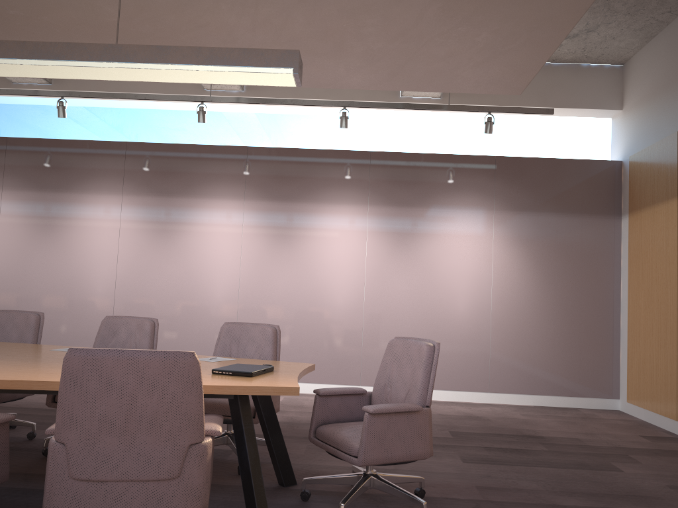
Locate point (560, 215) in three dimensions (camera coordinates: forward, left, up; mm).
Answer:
(7231, -2727, 469)

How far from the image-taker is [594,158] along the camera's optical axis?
761 cm

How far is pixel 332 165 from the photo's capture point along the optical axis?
7373 mm

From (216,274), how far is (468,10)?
4.59 m

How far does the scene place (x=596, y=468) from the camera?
172 inches

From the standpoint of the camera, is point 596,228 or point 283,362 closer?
point 283,362

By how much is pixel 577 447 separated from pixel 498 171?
352cm

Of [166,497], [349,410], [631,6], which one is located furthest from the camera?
[631,6]

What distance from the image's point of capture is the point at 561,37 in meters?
4.17

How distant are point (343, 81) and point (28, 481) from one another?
385cm

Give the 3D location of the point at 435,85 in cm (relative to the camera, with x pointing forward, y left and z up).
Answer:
(521, -86, 149)

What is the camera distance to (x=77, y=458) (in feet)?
6.93

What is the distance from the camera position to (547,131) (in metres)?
7.65

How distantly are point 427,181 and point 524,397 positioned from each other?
9.47ft

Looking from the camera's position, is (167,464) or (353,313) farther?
(353,313)

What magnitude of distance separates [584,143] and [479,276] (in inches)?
90.3

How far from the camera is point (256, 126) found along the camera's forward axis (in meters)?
7.78

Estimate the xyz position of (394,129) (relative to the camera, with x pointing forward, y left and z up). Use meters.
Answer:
(7.72, -0.74, 1.63)

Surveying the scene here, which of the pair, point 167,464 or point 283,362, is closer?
point 167,464

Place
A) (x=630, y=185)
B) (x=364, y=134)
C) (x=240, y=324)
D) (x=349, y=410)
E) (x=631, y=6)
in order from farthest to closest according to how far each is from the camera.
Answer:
(x=364, y=134) > (x=630, y=185) > (x=631, y=6) > (x=240, y=324) > (x=349, y=410)

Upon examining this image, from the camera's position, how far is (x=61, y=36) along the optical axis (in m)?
4.55

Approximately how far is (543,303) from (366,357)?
88.9 inches

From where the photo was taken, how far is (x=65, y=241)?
7405mm
